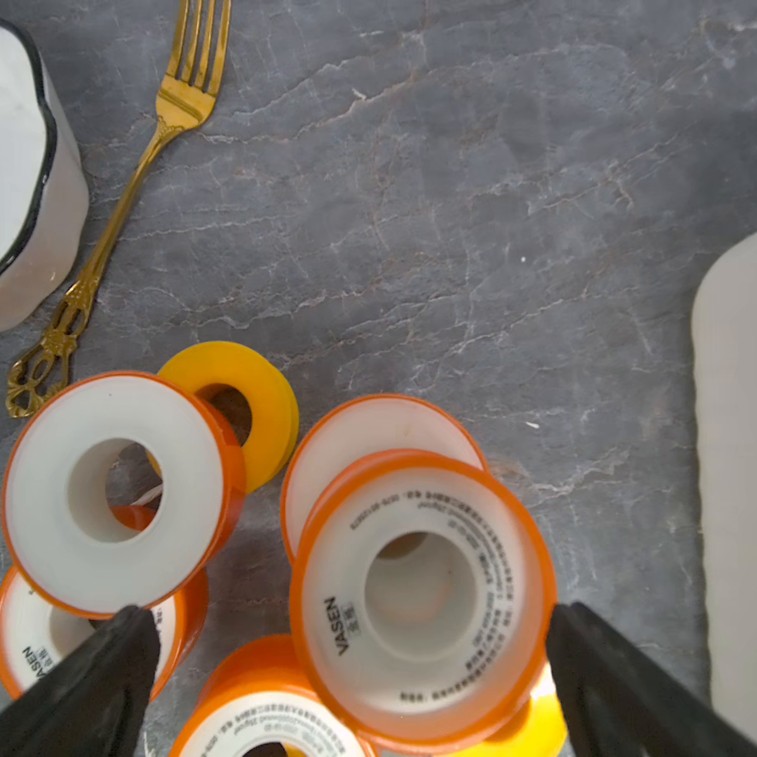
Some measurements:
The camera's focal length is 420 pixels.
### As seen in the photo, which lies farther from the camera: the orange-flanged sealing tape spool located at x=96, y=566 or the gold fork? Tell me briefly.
The gold fork, it's more distant.

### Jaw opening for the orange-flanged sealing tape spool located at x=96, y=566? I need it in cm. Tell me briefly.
Roughly 7.1 centimeters.

